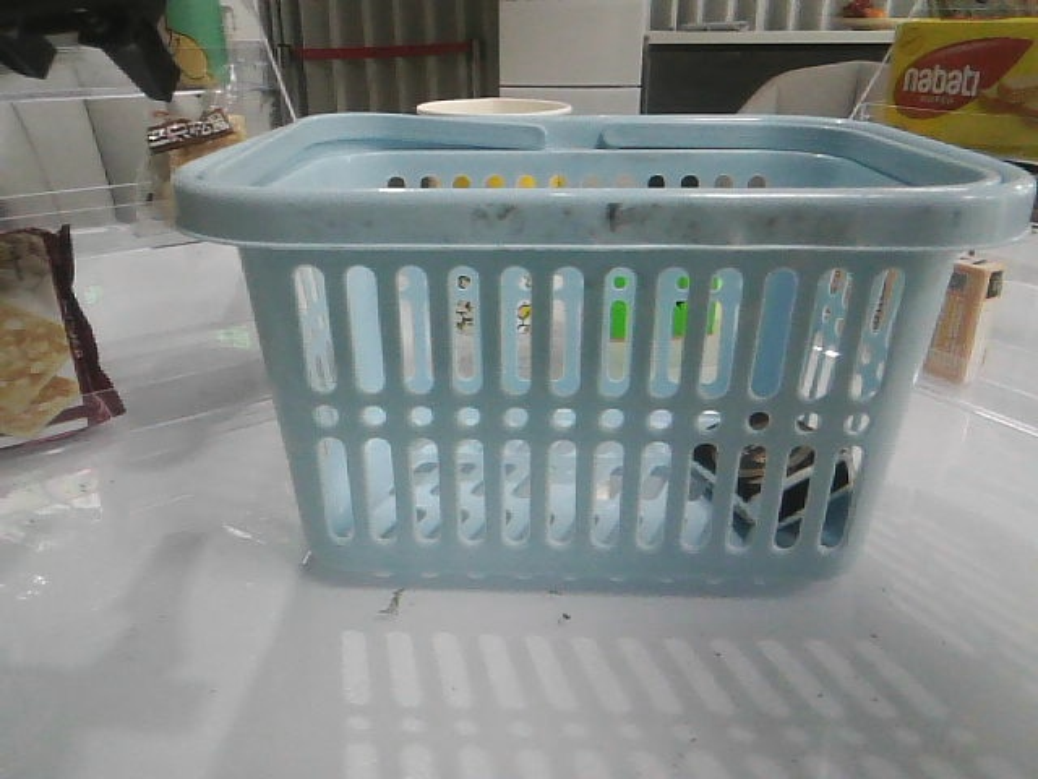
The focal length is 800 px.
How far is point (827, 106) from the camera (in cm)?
162.0
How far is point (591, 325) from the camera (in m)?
0.298
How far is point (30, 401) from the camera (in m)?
0.465
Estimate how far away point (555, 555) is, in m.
0.347
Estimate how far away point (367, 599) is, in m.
0.358
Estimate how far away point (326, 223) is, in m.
0.264
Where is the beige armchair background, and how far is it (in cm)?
(839, 91), 162.8 cm
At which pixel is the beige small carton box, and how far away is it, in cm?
(980, 283), 52.3 cm
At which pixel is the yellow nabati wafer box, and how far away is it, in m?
(975, 83), 0.585 m
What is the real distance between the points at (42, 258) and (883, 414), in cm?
46.0
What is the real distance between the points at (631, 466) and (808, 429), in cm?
7.1
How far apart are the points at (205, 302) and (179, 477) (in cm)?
32.7
